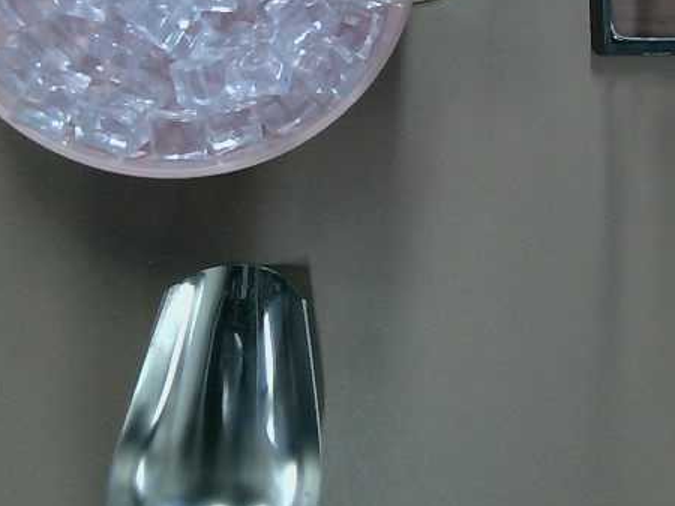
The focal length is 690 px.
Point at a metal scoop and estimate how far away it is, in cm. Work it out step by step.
Position in the image: (222, 427)
Edge pixels: (135, 389), (315, 389)
Size in the image = 315 - 135 = 180 px
True size ≈ 8.5 cm
Depth = focal length · true size / size in the image = 690 · 8.5 / 180 = 32.6 cm
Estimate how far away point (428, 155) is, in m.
0.376
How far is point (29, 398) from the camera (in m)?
0.349
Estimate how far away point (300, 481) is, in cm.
33.8
